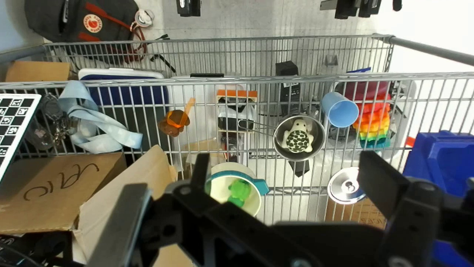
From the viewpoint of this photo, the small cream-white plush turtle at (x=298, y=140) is 21.5 in away.
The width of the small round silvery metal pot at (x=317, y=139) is 3.9 in.
